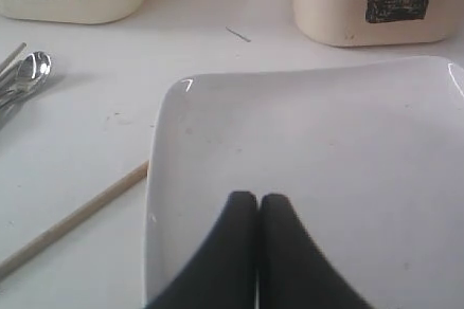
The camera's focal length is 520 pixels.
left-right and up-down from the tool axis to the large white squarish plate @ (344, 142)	Right: 64 mm / down: 93 mm
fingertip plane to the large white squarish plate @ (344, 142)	231 mm
